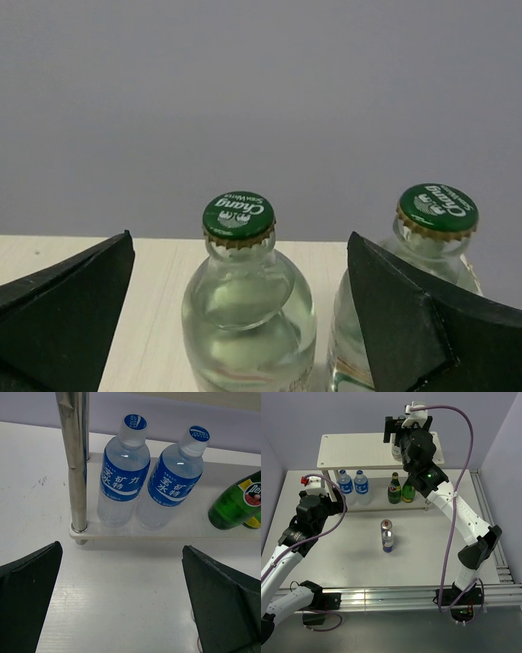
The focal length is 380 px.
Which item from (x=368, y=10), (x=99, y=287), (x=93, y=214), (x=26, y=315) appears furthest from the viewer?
(x=93, y=214)

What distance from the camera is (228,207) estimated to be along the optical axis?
0.459ft

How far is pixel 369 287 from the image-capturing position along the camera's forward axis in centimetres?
12.0

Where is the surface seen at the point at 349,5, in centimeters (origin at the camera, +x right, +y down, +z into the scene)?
(8.2, -17.8, 35.1)

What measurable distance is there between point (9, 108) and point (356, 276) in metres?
0.491

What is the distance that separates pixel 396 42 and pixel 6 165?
520mm

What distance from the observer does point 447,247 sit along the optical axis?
0.426ft

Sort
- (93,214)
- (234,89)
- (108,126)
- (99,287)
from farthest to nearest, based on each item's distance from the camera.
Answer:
(93,214) > (108,126) > (234,89) > (99,287)

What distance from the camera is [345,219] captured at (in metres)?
0.512

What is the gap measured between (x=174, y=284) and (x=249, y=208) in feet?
0.690

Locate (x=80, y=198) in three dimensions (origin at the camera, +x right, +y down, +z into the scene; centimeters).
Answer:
(-26.2, 0.3, 53.4)

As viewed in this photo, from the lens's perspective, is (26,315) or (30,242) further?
(30,242)

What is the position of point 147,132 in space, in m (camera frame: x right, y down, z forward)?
(-0.140, -0.077, 0.457)

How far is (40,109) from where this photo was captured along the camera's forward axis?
0.450 metres

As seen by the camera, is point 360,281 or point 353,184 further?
point 353,184

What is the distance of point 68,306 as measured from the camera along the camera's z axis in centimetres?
9.8

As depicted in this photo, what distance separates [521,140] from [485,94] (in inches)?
2.99

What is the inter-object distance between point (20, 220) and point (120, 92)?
0.307 meters

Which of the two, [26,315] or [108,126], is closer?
[26,315]

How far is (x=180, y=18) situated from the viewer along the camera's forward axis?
37.0cm

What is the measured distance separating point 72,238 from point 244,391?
11.32 inches

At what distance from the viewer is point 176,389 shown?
252 mm

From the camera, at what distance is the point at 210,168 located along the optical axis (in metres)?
0.483
